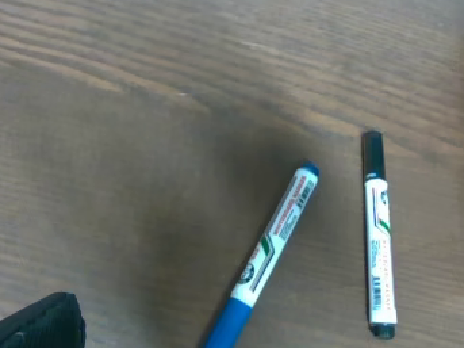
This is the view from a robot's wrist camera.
Laterally, the blue marker @ (229, 327) lies away from the gripper tips by 29 millimeters to the left.
The remaining forward travel before the fingers are even with the black cap @ (374, 141) is 222 millimeters.
The up/down offset of the blue marker @ (229, 327) from the tool axis, in the end effector's frame, is 117 millimeters down.
To bring the tool in line with the black cap @ (374, 141), nudge it right.
